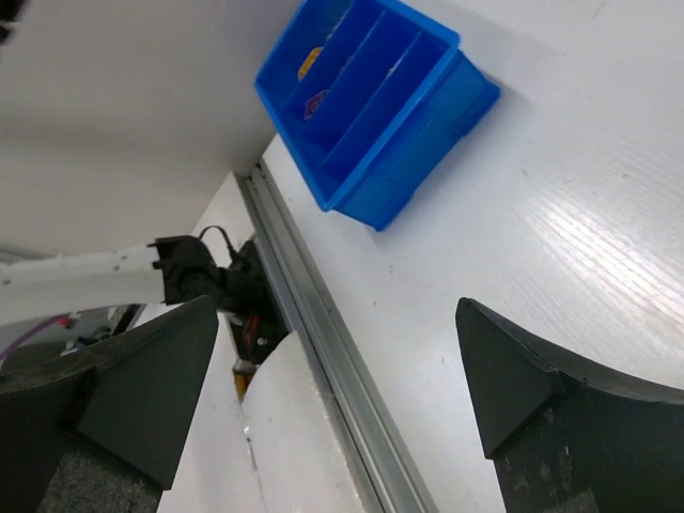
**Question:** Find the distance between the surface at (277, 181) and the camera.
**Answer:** Its depth is about 67.2 cm.

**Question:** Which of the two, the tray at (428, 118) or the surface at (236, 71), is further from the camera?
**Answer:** I think the surface at (236, 71).

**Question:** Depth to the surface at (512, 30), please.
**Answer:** It's about 41.5 cm away.

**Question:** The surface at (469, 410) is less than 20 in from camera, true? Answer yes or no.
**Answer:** Yes.

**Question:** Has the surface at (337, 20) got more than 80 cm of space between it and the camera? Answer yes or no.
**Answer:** No.

